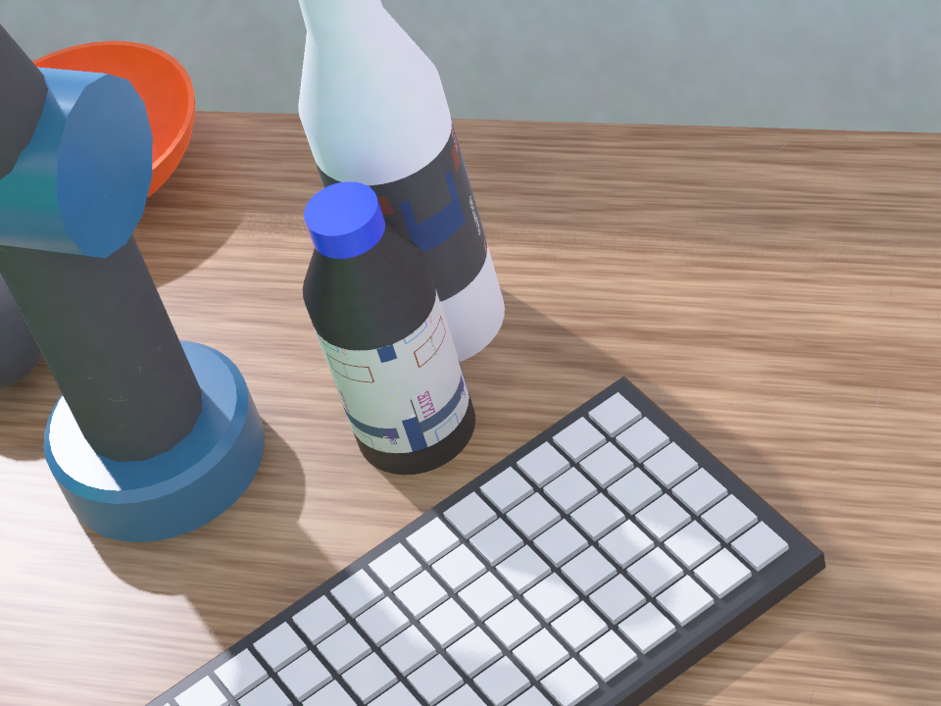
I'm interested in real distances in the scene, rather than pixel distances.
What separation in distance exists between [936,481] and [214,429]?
303mm

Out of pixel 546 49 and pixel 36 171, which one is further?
pixel 546 49

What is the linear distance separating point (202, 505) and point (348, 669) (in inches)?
4.50

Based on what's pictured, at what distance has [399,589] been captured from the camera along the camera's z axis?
0.95 metres

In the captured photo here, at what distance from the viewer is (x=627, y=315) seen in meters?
1.05

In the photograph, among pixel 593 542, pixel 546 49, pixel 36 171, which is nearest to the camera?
pixel 36 171

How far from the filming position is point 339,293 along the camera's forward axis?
0.94 meters

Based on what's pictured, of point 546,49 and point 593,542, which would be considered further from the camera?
point 546,49

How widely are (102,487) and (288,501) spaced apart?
0.263 ft

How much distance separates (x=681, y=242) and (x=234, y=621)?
26.9cm

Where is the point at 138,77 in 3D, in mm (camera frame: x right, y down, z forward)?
(-168, -140, 1200)

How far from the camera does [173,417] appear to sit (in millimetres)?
998

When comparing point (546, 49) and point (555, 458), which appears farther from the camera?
point (546, 49)

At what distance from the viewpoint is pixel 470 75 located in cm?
133.1

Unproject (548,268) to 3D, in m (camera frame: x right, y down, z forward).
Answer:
(0.036, -0.039, 1.081)

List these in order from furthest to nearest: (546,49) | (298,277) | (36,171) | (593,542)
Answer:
(546,49)
(298,277)
(593,542)
(36,171)

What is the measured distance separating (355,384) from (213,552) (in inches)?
3.96

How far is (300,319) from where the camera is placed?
1.09 m

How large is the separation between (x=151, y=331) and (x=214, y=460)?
67 millimetres

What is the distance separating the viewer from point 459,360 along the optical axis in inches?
41.43

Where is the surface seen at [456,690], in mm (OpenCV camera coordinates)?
(-6, 131, 919)

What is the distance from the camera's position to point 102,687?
97.3cm

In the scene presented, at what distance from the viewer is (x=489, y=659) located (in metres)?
0.92
